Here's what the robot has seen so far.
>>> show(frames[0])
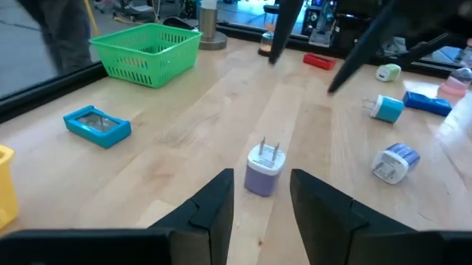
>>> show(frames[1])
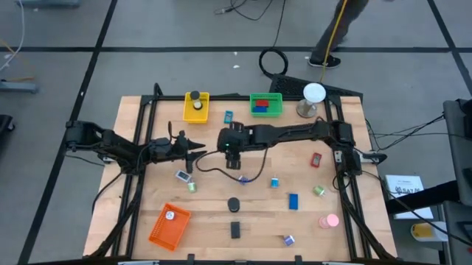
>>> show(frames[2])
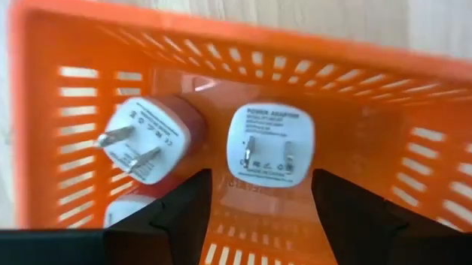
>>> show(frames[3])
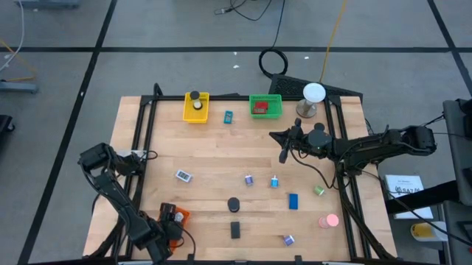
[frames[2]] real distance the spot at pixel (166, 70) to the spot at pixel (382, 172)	11.8 centimeters
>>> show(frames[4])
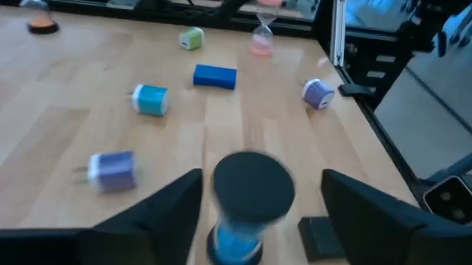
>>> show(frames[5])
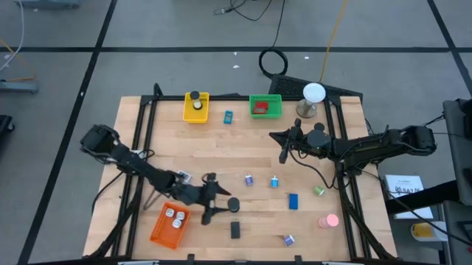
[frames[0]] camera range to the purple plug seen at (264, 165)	19.7 centimeters
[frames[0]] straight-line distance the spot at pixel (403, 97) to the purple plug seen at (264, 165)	35.2 centimeters
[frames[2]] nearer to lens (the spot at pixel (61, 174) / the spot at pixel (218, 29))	The spot at pixel (218, 29)
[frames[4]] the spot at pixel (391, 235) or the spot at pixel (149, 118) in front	The spot at pixel (391, 235)
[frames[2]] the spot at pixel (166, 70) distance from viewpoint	12.2 centimeters
